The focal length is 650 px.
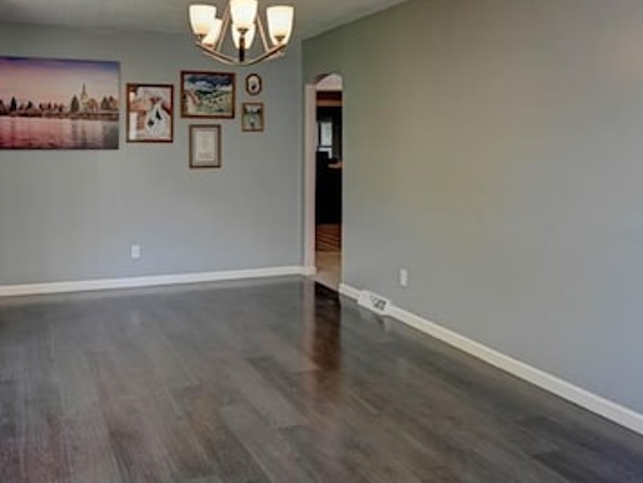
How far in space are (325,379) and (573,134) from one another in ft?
6.52

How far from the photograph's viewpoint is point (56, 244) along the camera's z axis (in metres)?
5.92

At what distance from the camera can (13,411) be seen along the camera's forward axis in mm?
3289

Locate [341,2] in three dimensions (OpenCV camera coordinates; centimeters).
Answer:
(15, -184, 491)

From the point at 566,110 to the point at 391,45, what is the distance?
1898 mm

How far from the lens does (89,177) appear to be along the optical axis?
5985 mm

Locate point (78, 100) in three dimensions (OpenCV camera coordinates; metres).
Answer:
(-2.29, -1.33, 5.83)

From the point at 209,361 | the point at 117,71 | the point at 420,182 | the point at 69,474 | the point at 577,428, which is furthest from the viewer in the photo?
the point at 117,71

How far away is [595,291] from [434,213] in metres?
1.45

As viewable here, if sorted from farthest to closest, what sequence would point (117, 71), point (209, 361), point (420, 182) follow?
1. point (117, 71)
2. point (420, 182)
3. point (209, 361)

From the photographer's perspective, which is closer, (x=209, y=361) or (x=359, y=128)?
(x=209, y=361)

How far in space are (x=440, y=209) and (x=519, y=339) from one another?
3.65 feet

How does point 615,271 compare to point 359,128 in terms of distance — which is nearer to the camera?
point 615,271

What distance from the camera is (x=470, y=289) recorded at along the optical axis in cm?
455

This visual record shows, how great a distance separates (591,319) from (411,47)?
2434 mm

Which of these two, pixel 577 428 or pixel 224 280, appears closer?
pixel 577 428

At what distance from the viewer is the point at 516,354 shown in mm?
4196

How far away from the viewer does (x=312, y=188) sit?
6918mm

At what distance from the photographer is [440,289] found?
485 centimetres

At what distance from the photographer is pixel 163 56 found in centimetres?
615

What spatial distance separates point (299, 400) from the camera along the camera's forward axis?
11.8 feet

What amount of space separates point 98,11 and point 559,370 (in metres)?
4.28

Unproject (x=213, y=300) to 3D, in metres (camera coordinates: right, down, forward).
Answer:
(-0.98, 0.52, 5.77)
